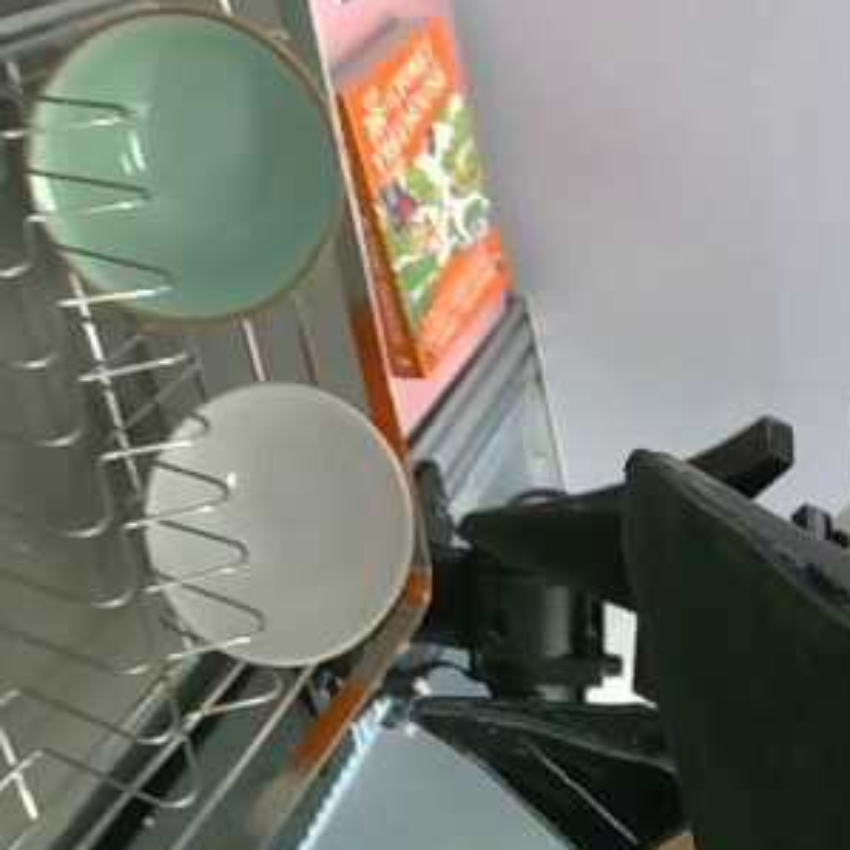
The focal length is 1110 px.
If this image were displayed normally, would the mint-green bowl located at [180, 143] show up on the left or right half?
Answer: Left.
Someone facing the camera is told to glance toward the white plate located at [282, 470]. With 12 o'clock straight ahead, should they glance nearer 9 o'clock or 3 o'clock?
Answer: 3 o'clock.
